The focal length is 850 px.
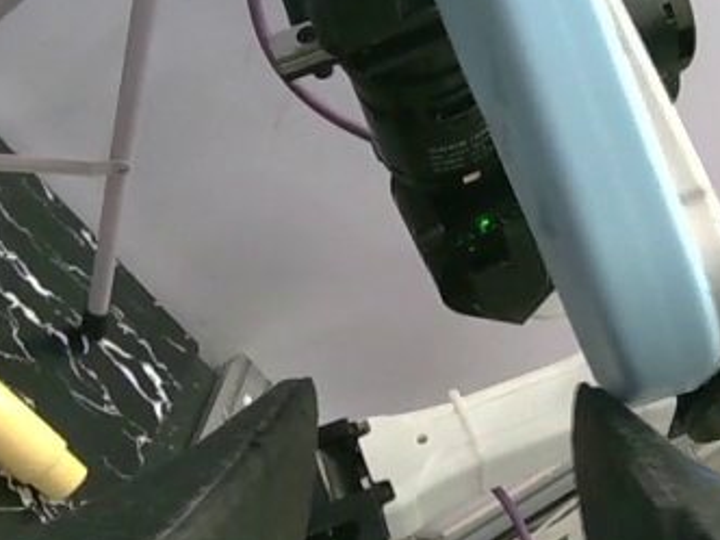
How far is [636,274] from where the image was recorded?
0.303ft

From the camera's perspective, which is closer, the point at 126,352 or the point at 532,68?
the point at 532,68

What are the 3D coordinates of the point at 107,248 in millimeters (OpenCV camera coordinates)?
(-166, -14, 586)

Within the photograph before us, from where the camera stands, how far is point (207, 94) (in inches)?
28.19

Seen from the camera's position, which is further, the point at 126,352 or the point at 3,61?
the point at 3,61

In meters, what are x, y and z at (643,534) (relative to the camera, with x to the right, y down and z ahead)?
(0.031, 0.029, 0.090)

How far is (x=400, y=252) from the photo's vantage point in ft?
2.52

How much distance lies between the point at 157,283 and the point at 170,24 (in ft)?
0.73

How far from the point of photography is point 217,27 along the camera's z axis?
69.5 cm

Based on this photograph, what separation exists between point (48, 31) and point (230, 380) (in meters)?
0.33

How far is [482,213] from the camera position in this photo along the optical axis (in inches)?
12.82

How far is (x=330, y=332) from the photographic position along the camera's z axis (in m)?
0.81

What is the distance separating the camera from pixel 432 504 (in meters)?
0.50

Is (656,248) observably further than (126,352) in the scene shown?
No

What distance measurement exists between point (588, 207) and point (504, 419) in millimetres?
433

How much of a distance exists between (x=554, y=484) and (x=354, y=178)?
0.33m

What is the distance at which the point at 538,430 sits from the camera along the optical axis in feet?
1.66

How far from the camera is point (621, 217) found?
3.64 inches

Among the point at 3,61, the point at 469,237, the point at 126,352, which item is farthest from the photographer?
the point at 3,61

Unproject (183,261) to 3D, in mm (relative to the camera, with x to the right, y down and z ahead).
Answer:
(-155, -7, 775)

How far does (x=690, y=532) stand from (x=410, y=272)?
27.52 inches

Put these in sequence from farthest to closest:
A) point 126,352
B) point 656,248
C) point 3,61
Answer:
point 3,61
point 126,352
point 656,248

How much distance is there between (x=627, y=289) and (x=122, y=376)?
0.59m
